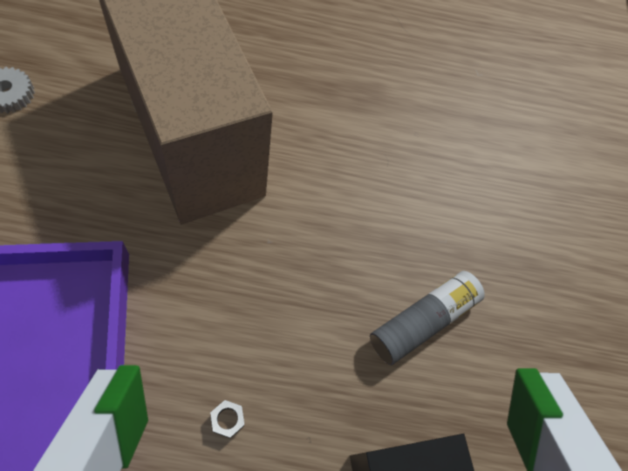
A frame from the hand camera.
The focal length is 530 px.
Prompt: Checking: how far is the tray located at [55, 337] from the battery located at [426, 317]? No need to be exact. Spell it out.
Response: twenty centimetres

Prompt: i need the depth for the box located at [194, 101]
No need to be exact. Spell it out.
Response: twenty-six centimetres

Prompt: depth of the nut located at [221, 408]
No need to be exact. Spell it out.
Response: twenty-eight centimetres

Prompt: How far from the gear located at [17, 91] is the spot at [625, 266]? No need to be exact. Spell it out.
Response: forty-one centimetres

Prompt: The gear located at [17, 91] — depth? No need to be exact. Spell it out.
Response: thirty-four centimetres

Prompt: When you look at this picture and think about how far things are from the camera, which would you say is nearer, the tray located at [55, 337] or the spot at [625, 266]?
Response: the tray located at [55, 337]

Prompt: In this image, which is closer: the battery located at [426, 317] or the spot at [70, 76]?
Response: the battery located at [426, 317]

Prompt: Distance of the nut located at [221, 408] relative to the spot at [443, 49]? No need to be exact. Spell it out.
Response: thirty-one centimetres

